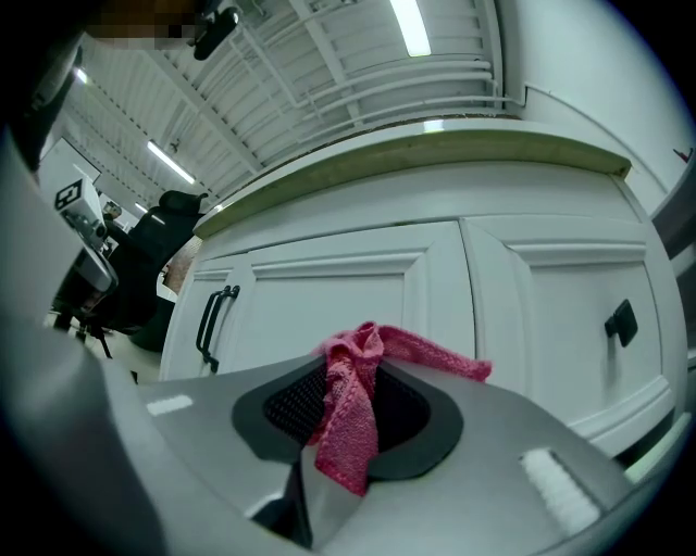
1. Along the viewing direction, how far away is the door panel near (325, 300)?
0.146 m
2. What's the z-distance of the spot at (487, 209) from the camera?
0.117 m
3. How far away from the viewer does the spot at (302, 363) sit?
0.090 m
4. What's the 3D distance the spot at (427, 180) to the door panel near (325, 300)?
0.167 m
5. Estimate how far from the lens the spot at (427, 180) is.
0.157 m
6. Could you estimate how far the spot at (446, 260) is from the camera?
0.116 m
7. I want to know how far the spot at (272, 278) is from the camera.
0.189 m
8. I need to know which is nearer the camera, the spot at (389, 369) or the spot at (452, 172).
The spot at (389, 369)
